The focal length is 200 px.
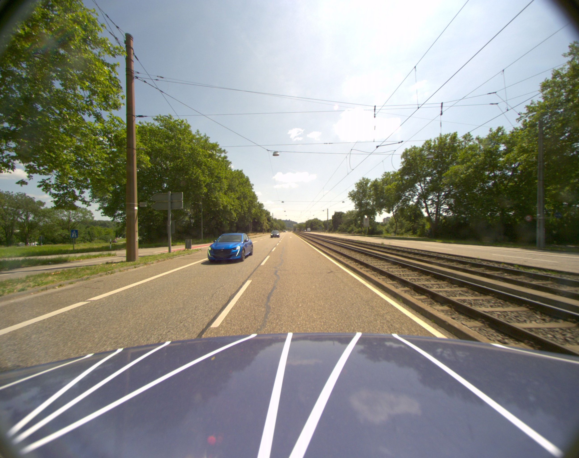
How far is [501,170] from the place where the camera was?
86.2ft

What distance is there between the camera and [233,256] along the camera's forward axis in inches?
381

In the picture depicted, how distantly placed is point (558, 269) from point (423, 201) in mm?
35682

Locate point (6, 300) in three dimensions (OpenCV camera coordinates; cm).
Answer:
(-722, 176, 517)

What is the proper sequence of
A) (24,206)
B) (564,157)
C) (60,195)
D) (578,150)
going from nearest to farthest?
(60,195), (578,150), (564,157), (24,206)

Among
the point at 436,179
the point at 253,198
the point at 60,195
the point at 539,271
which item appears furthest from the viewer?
the point at 253,198

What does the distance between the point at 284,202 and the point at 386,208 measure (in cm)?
2411

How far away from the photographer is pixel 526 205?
2522 cm

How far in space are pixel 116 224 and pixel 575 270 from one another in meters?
44.8

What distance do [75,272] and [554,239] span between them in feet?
134

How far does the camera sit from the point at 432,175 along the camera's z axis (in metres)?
35.9

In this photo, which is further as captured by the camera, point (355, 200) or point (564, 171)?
point (355, 200)

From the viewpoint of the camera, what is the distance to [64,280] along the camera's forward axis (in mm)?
7019

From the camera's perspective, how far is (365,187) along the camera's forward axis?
6194 cm

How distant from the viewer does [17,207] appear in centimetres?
6217

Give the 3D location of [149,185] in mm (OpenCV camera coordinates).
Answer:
(-18460, -5994, 26621)

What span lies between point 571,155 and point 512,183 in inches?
286

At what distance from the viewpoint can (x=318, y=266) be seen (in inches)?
364

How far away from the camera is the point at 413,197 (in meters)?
36.8

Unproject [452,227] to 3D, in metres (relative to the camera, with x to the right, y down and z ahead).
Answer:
(28.22, -0.75, 35.52)

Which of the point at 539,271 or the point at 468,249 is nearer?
the point at 539,271

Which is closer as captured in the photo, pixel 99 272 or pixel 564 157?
pixel 99 272

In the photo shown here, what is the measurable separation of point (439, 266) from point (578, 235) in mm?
25452
